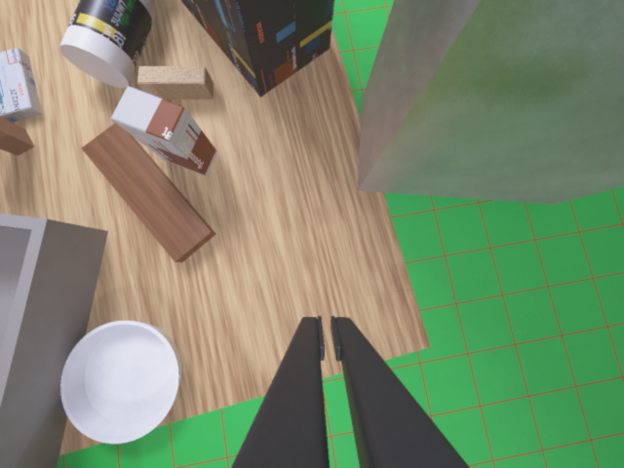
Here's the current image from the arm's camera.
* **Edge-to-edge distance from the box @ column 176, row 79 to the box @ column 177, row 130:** 3.2 cm
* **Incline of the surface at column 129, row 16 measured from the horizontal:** 60°
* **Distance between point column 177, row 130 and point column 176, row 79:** 7.5 cm
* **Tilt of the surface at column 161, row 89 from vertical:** 0°
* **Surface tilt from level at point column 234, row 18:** 89°
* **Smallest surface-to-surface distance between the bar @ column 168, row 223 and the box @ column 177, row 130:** 0.6 cm
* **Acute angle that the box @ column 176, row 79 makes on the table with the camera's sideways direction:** 0°
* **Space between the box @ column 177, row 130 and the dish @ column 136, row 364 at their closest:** 11.5 cm
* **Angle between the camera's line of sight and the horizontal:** 82°
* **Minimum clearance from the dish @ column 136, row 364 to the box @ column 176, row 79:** 17.4 cm
